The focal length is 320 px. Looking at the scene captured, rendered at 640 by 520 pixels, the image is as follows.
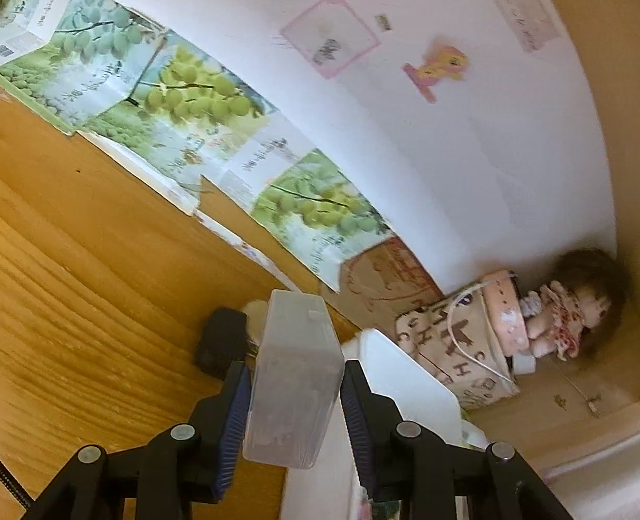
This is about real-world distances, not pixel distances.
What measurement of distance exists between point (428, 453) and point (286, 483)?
21.9 cm

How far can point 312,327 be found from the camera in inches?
5.11

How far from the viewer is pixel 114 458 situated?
5.9 centimetres

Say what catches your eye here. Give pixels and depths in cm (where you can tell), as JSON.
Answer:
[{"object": "doll", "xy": [568, 316]}, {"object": "desk", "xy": [33, 253], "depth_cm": 15.6}]

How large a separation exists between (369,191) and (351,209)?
33 mm

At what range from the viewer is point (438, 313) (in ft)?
1.53

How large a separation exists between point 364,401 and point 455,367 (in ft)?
1.22

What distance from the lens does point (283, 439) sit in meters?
0.11

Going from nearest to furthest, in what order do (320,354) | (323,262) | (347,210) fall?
(320,354) → (347,210) → (323,262)

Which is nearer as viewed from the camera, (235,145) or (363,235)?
(235,145)

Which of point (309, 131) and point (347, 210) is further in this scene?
point (347, 210)

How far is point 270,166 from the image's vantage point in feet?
1.18

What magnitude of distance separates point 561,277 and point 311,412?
490 mm

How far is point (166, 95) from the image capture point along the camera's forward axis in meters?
0.29

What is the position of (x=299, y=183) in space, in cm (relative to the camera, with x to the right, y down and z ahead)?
(-2.3, -9.2, 37.3)

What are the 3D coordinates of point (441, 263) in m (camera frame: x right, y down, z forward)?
(0.179, 0.002, 0.447)

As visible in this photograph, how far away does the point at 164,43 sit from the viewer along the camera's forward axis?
248mm

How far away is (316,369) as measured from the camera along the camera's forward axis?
109 millimetres
